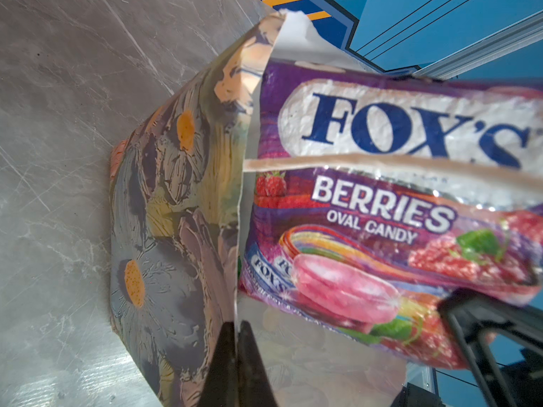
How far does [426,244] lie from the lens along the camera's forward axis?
111 millimetres

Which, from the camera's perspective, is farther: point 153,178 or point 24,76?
point 24,76

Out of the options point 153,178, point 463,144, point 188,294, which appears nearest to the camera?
point 463,144

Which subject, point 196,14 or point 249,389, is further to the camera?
point 196,14

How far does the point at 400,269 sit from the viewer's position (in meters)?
0.118

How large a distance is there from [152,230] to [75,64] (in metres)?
0.275

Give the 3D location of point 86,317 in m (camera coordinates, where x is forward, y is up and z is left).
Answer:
(0.252, -0.125, 0.217)

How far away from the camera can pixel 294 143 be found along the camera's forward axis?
0.345ft

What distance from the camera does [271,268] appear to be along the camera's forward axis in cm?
13.1

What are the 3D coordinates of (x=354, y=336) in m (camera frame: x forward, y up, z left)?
(0.139, -0.068, -0.044)

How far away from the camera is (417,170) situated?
0.331ft

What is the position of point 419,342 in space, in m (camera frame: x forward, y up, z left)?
(0.130, -0.064, -0.072)

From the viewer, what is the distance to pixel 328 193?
110 mm

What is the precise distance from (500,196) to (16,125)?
15.45 inches

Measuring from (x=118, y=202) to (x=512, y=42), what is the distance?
0.952 metres

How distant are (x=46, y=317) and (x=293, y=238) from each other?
295 mm

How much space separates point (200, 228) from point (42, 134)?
0.282 meters

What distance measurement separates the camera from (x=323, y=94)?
4.03 inches

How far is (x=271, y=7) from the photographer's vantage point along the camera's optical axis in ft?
1.669

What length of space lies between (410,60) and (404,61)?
0.048ft

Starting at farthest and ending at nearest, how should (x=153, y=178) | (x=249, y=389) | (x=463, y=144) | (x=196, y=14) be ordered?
(x=196, y=14) → (x=153, y=178) → (x=463, y=144) → (x=249, y=389)

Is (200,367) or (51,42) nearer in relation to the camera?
(200,367)

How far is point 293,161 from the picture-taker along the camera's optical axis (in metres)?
0.107
